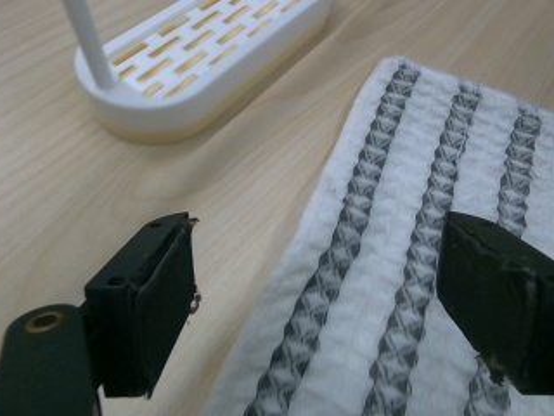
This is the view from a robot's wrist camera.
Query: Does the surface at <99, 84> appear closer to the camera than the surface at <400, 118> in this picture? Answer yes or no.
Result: yes
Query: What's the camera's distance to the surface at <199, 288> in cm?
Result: 14.7
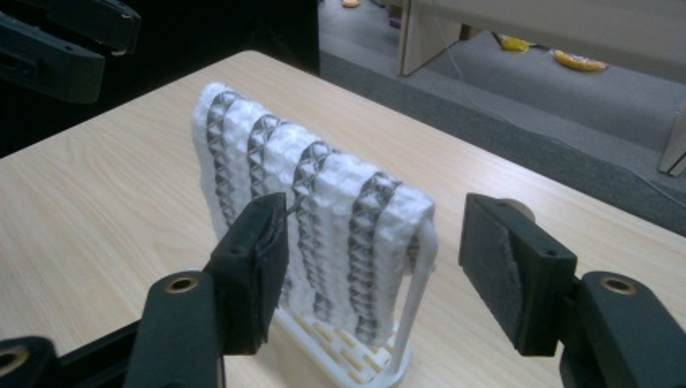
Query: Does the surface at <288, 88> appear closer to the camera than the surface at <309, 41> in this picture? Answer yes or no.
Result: yes
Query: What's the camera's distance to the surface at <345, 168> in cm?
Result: 14.8
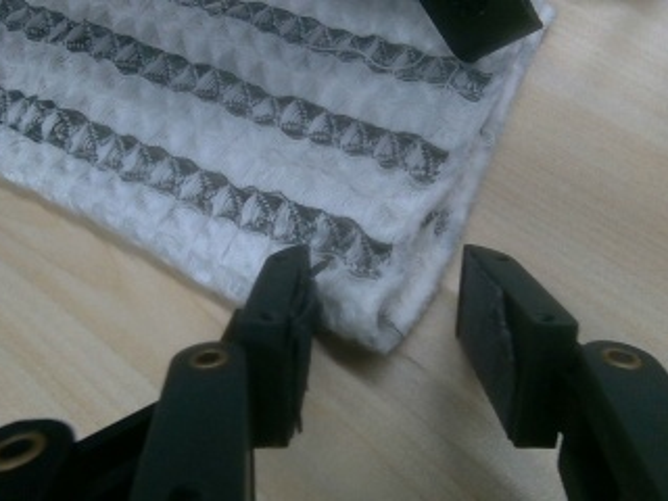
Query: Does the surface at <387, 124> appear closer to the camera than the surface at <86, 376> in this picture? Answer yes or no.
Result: no
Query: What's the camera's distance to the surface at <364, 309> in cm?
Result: 10.6
